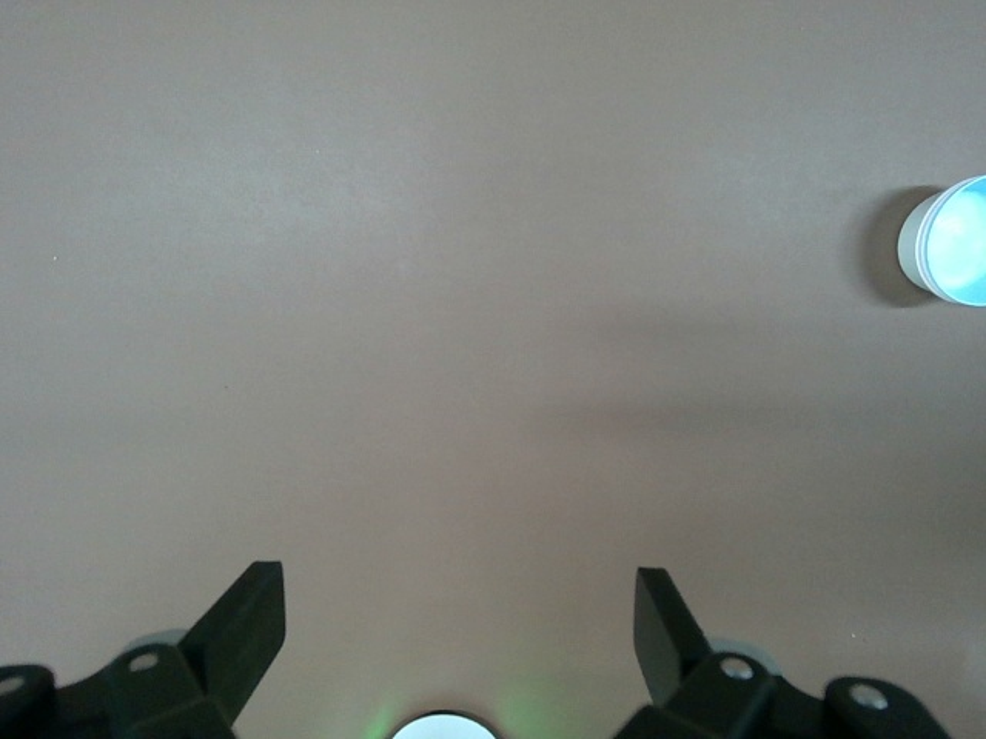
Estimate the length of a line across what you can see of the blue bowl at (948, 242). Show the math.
Real size ≈ 9.6 cm
Opposite edges: (941, 193), (941, 297)
Apparent size = 297 - 193 = 104 px
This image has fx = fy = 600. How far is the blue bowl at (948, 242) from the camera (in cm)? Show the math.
Depth = focal length × real size / apparent size = 600 × 9.6 / 104 = 55.4 cm
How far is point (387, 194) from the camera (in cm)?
58.0
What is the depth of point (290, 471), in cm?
62.9
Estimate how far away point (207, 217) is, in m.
0.580
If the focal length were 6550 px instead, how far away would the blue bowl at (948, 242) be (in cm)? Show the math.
Depth = focal length × real size / apparent size = 6550 × 9.6 / 104 = 604.6 cm
